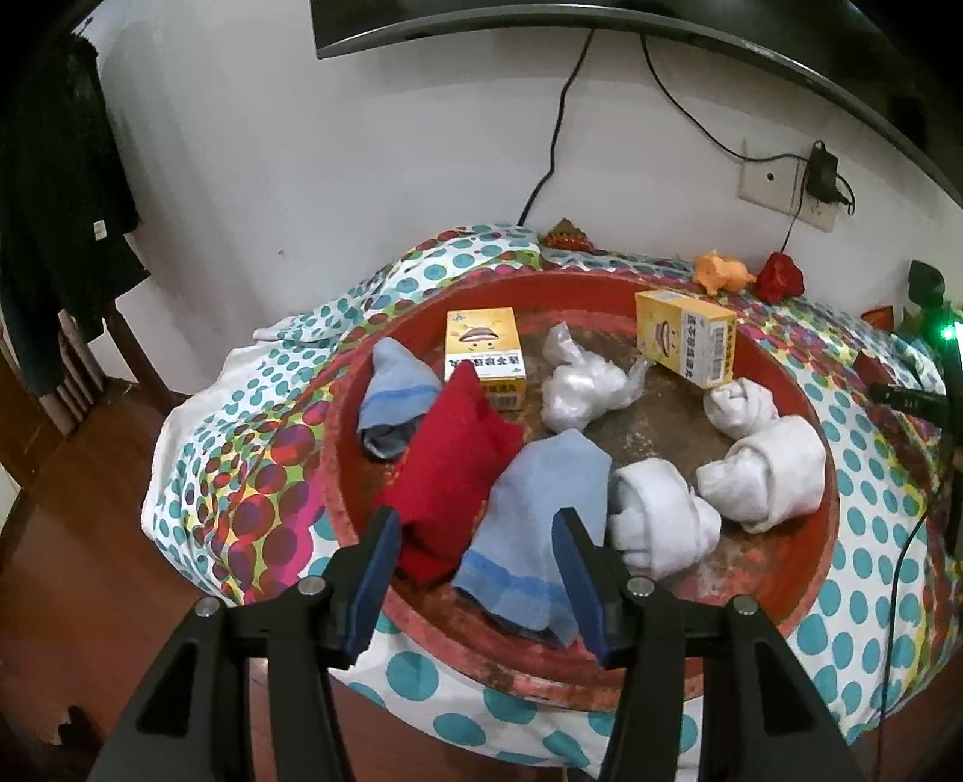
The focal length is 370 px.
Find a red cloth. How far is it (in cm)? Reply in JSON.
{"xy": [459, 449], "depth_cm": 16.3}
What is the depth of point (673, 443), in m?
0.216
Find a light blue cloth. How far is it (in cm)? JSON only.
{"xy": [510, 571], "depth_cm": 14.3}
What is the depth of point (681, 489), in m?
0.144
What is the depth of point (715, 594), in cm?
14.5
